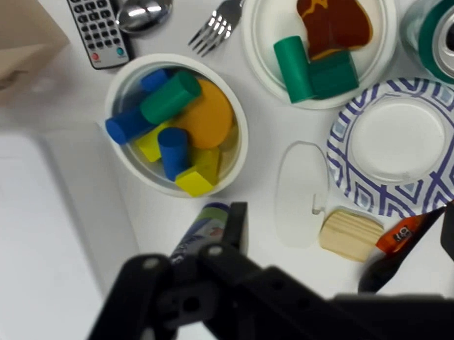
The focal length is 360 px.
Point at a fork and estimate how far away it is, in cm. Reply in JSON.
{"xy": [216, 30], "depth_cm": 37.1}
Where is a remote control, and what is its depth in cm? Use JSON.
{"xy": [115, 54], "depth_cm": 38.2}
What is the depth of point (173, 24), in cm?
37.6
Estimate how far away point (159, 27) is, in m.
0.370
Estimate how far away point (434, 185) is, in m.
0.389
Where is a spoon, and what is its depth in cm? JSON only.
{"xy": [146, 11], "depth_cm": 35.6}
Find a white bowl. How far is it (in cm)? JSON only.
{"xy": [126, 94], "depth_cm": 37.0}
